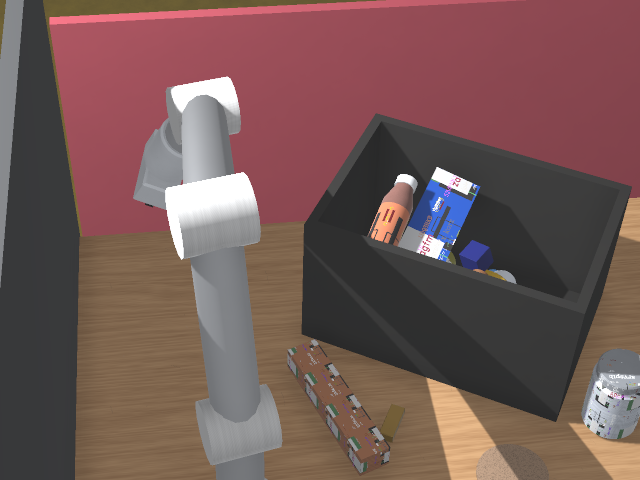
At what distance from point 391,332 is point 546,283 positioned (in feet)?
0.989

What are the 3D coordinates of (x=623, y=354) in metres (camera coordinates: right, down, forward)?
(0.400, 0.151, 1.594)

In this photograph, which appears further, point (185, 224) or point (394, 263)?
point (394, 263)

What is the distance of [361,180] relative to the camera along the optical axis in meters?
1.752

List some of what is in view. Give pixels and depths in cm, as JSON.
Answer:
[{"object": "jar", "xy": [613, 395], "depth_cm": 156.8}, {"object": "box", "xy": [338, 407], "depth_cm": 161.0}]

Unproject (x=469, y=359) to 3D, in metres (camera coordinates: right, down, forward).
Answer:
(0.202, 0.162, 1.638)

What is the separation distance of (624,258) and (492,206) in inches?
10.03

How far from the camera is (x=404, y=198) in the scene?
1.655 m

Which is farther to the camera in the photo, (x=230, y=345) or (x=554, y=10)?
(x=554, y=10)

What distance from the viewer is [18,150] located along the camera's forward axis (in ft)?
4.104

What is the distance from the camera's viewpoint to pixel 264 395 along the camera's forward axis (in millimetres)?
1375

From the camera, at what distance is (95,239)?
1.879 metres

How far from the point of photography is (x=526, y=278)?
1838 mm

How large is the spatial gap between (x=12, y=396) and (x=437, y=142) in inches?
32.88

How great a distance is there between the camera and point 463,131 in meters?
2.112

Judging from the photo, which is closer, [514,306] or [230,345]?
[230,345]

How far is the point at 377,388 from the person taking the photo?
168.3cm

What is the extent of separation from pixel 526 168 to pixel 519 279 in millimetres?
209
